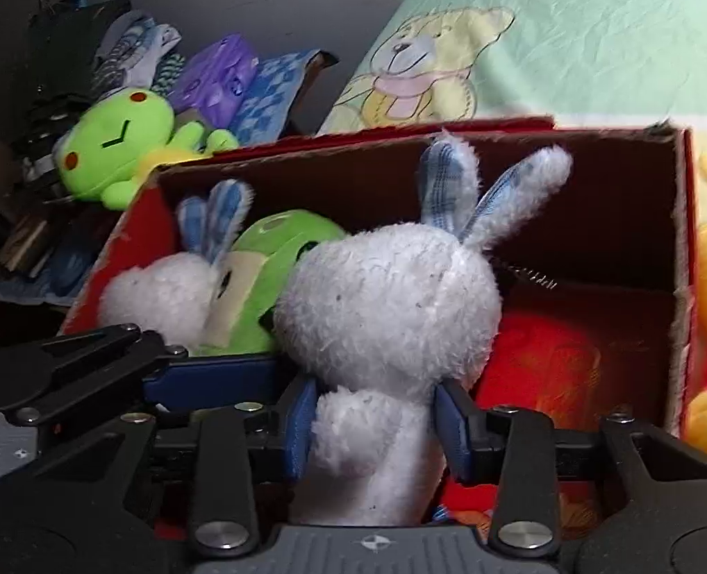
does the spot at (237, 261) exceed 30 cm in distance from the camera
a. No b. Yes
a.
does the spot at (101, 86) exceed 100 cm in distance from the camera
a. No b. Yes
a.
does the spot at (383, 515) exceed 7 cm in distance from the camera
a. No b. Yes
b.
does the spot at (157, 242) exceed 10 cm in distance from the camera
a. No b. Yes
b.
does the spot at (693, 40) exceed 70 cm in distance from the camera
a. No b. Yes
a.
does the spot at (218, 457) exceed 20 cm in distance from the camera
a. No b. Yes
a.
